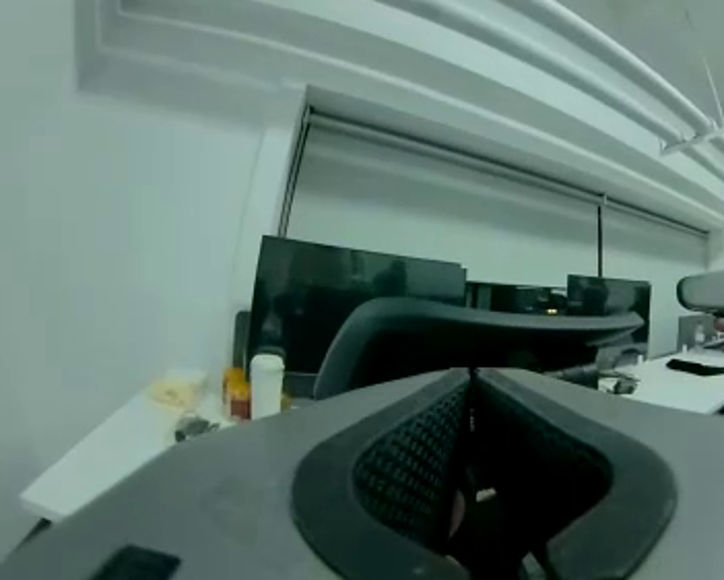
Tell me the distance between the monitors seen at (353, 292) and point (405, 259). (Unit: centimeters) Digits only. 18.1
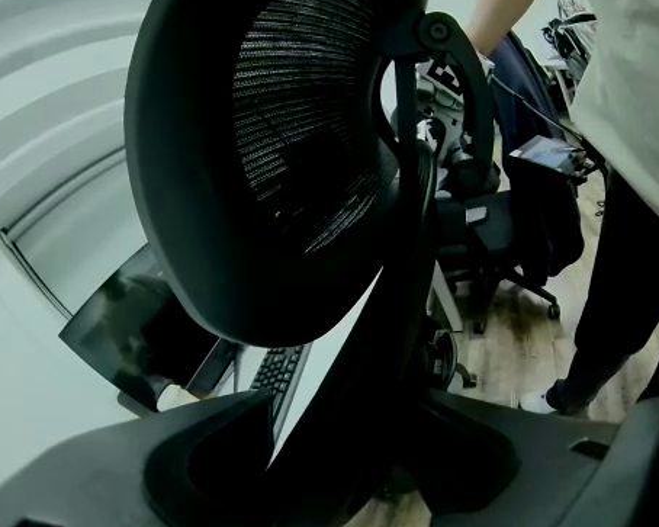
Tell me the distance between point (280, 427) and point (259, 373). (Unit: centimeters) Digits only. 16.2
